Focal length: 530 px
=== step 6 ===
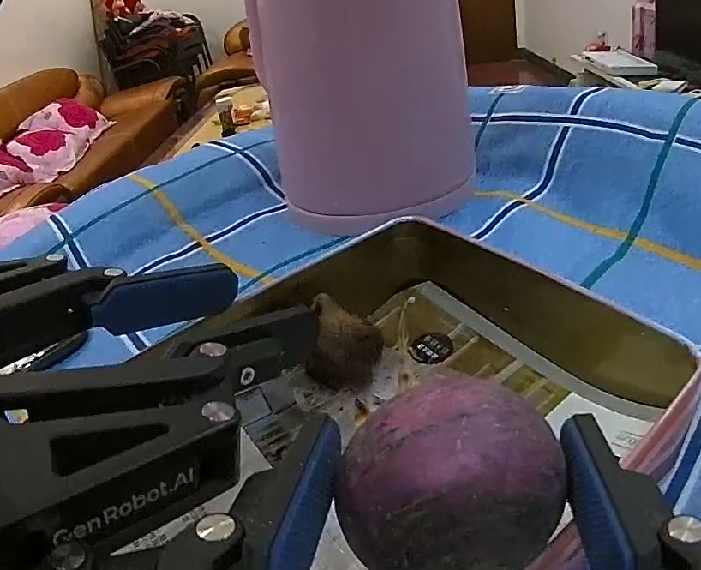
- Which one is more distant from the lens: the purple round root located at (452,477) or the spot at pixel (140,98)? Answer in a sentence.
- Given the purple round root located at (452,477) and the spot at pixel (140,98), the farther one from the lens is the spot at pixel (140,98).
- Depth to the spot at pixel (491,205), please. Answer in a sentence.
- The depth at the spot at pixel (491,205) is 1.1 ft.
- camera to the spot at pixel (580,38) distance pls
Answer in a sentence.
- The spot at pixel (580,38) appears at a camera distance of 9.1 ft.
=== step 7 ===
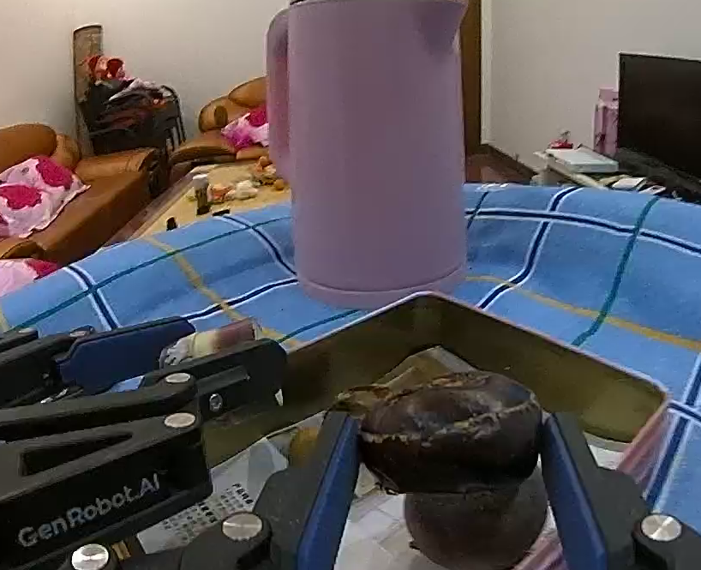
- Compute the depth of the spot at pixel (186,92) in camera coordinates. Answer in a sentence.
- The camera's distance to the spot at pixel (186,92) comes out to 13.4 ft.
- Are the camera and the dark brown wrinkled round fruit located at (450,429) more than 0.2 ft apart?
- yes
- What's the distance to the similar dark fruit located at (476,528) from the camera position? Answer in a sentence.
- Relative to the camera, the similar dark fruit located at (476,528) sits at a depth of 0.5 ft.
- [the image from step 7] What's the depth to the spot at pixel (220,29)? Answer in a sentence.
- The distance from the camera to the spot at pixel (220,29) is 12.9 ft.
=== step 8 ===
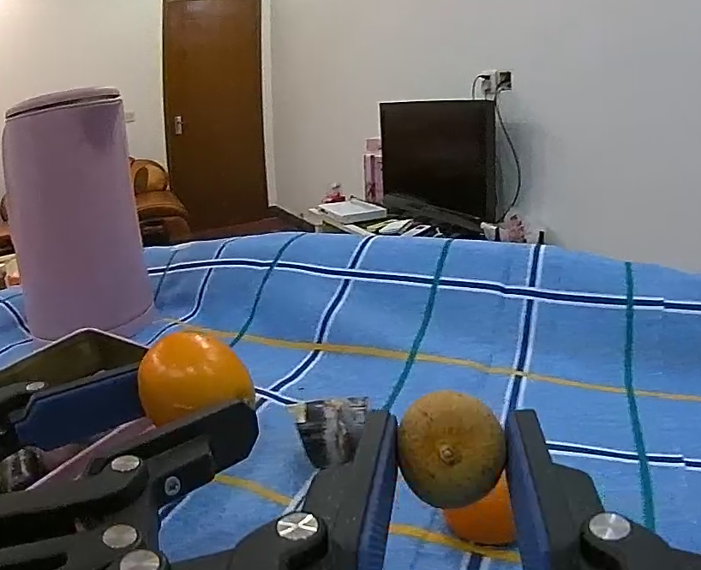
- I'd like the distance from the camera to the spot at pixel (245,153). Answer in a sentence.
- The photo places the spot at pixel (245,153) at a depth of 14.7 ft.
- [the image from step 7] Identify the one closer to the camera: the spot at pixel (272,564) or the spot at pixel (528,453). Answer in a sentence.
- Depth-wise, of the spot at pixel (272,564) and the spot at pixel (528,453), the nearer is the spot at pixel (272,564).
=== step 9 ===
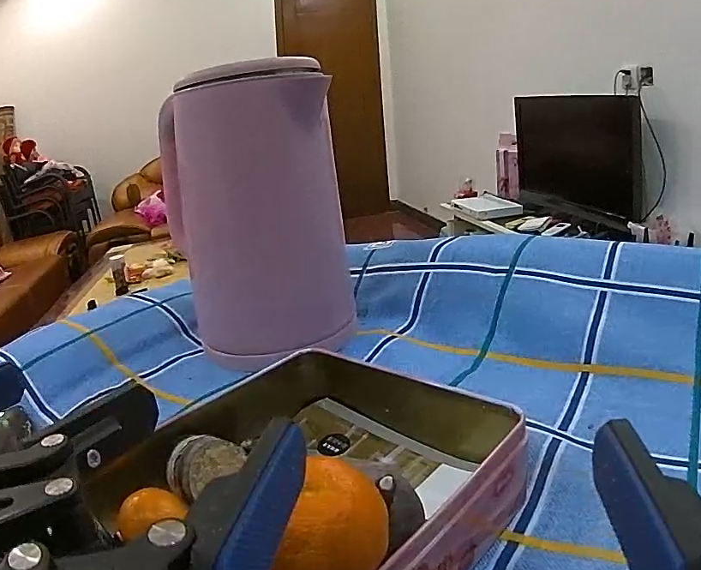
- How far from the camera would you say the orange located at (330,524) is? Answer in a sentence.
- The range from the camera to the orange located at (330,524) is 0.5 ft.
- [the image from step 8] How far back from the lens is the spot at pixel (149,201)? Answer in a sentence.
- Along the camera's viewing axis, the spot at pixel (149,201) is 11.5 ft out.
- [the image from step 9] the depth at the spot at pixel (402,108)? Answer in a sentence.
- The spot at pixel (402,108) lies at roughly 13.4 ft from the camera.
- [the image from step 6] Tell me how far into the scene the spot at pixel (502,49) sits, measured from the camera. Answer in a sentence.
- The camera sees the spot at pixel (502,49) at a depth of 13.1 ft.
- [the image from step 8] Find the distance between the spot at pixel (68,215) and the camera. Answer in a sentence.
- The depth of the spot at pixel (68,215) is 1.4 ft.
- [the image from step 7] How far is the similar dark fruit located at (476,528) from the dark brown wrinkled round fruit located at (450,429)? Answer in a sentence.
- The dark brown wrinkled round fruit located at (450,429) lies at a distance from the similar dark fruit located at (476,528) of about 0.2 ft.
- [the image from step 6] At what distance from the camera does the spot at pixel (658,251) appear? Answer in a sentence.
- The camera sees the spot at pixel (658,251) at a depth of 0.8 ft.
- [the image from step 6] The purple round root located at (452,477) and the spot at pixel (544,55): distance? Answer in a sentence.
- The distance separating the purple round root located at (452,477) and the spot at pixel (544,55) is roughly 13.2 ft.
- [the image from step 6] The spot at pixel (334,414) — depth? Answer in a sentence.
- Along the camera's viewing axis, the spot at pixel (334,414) is 0.7 ft out.
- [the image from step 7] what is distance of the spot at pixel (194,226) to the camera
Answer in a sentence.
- The distance between the lens and the spot at pixel (194,226) is 1.6 ft.
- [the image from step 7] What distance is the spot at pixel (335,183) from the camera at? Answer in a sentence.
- The spot at pixel (335,183) sits 1.2 ft from the camera.
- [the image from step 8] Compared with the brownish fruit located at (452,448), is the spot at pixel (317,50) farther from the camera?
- yes
